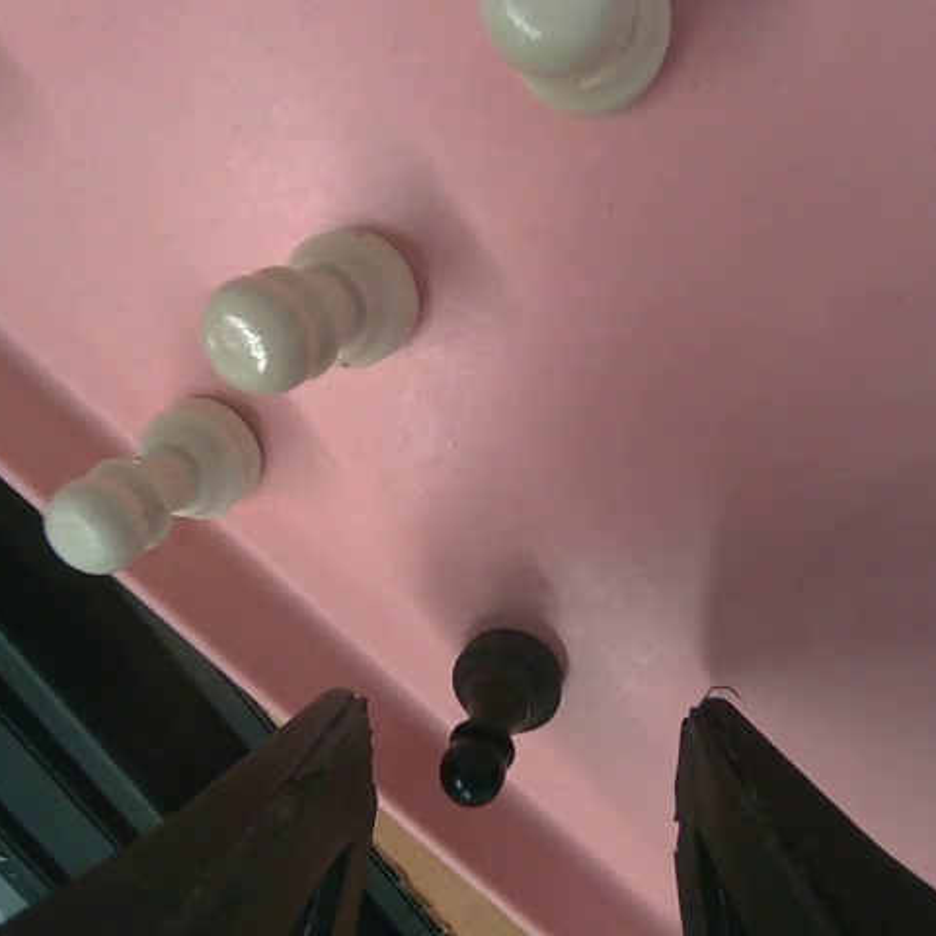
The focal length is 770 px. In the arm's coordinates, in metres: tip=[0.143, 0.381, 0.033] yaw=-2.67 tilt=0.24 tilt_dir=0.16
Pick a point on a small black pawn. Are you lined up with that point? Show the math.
Small black pawn: at (507, 677)
Going straight down, the gripper lands at: (538, 719)
Error right in the picture ≈ -0.006 m
Error up in the picture ≈ 0.002 m
Picture right, in the arm's axes = (cos(yaw), sin(yaw)) = (cos(-2.67), sin(-2.67)) = (-0.891, -0.454)
Picture up, in the arm's axes = (-sin(yaw), cos(yaw)) = (0.454, -0.891)
Move = error right · picture right + error up · picture up = -0.006 · (-0.891, -0.454) + 0.002 · (0.454, -0.891) = (0.006, 0.001) m
Goal = tip + move = (0.143, 0.381) + (0.006, 0.001) = (0.149, 0.382) m
Length of the move = √(0.006² + 0.001²) = 0.006 m
Lined up (within 0.02 m)? 0.006 < 0.02, so yes
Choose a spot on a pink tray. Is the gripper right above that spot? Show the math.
Pink tray: at (763, 400)
Going straight down, the gripper lands at: (538, 719)
Error right in the picture ≈ 0.024 m
Error up in the picture ≈ 0.041 m
Picture right, in the arm's axes = (cos(yaw), sin(yaw)) = (cos(-2.67), sin(-2.67)) = (-0.891, -0.454)
Picture up, in the arm's axes = (-sin(yaw), cos(yaw)) = (0.454, -0.891)
Move = error right · picture right + error up · picture up = 0.024 · (-0.891, -0.454) + 0.041 · (0.454, -0.891) = (-0.003, -0.047) m
Goal = tip + move = (0.143, 0.381) + (-0.003, -0.047) = (0.140, 0.334) m
Length of the move = √((-0.003)² + (-0.047)²) = 0.047 m
Lined up (within 0.02 m)? 0.047 ≥ 0.02, so no
